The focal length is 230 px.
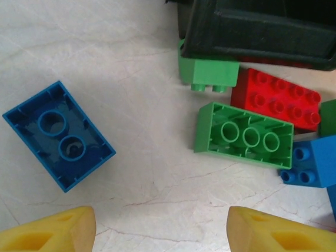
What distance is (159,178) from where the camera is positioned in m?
0.148

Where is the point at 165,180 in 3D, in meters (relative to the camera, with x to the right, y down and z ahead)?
(-0.002, 0.035, 0.149)

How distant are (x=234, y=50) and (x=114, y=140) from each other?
0.089 metres

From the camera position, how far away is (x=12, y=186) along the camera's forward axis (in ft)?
0.396

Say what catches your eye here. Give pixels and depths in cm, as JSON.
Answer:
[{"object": "upturned green lego", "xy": [244, 134], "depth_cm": 15.7}, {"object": "upturned blue lego", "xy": [56, 134], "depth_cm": 11.2}]

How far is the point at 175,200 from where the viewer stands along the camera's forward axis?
14.9cm

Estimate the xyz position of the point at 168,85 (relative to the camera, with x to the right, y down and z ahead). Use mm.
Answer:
(0, -28, 161)

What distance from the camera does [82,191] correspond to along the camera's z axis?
5.19 inches

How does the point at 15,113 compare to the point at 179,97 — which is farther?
the point at 179,97

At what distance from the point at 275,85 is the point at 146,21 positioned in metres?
0.101

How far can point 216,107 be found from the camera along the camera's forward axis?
0.490 ft

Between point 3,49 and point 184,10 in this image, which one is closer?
point 3,49

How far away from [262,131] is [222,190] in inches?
1.99

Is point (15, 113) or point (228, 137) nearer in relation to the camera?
point (15, 113)

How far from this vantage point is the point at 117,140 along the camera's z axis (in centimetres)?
14.3

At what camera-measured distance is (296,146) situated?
162mm

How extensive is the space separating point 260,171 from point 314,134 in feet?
0.206

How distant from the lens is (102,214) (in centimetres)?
13.4
